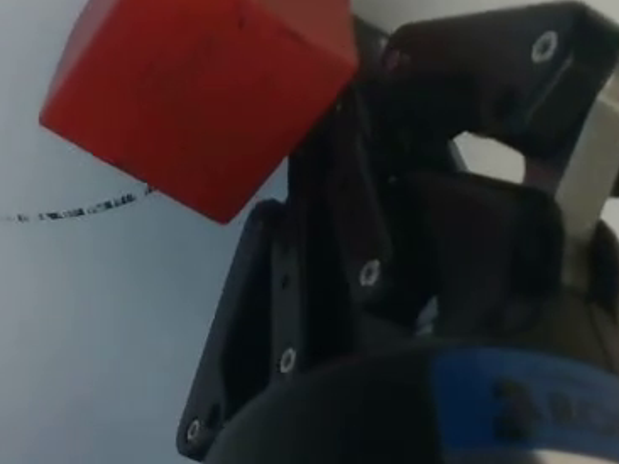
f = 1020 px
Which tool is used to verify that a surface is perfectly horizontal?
A spirit level
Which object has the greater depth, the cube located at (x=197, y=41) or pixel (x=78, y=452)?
pixel (x=78, y=452)
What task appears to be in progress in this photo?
Picking up or moving a block
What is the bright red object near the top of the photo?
A red cube
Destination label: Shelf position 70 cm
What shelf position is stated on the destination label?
The stated shelf position is 70 cm.
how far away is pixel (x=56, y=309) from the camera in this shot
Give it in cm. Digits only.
31.2
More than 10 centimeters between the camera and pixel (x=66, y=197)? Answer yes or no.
yes
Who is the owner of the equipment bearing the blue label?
The photo does not show who owns it, so I cannot tell.
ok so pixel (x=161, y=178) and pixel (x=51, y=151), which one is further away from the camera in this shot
pixel (x=51, y=151)
